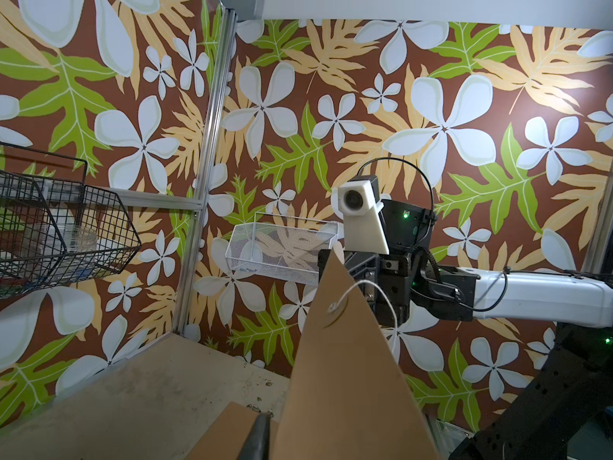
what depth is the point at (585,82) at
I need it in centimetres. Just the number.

57

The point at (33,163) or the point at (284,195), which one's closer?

point at (33,163)

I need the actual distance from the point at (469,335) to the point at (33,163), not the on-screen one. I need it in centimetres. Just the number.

92

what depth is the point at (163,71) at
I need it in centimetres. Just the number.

58

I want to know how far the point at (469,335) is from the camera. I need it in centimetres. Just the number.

64

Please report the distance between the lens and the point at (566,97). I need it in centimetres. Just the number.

57

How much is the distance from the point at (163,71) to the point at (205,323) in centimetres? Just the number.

66

